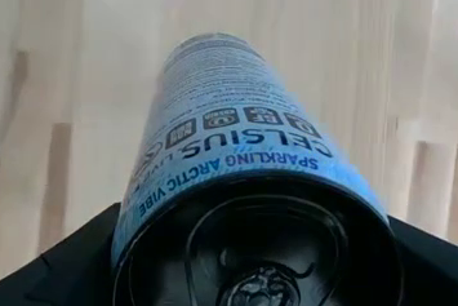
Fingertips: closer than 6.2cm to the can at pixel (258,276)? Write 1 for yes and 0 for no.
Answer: 1
